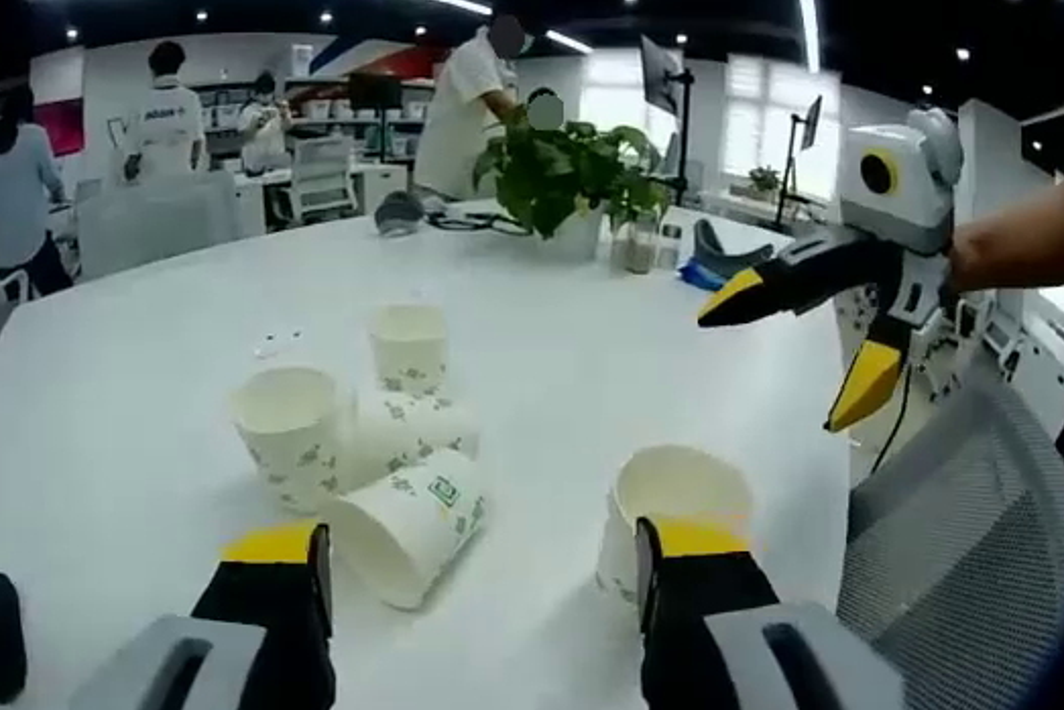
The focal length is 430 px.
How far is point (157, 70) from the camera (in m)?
1.464
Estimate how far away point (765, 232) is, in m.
1.491
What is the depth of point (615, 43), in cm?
501.6
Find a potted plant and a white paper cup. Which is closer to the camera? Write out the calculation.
Potted plant: at (576, 171), depth ≈ 73.6 cm
White paper cup: at (409, 334), depth ≈ 34.8 cm
Depths: 34.8 < 73.6
Closer: white paper cup
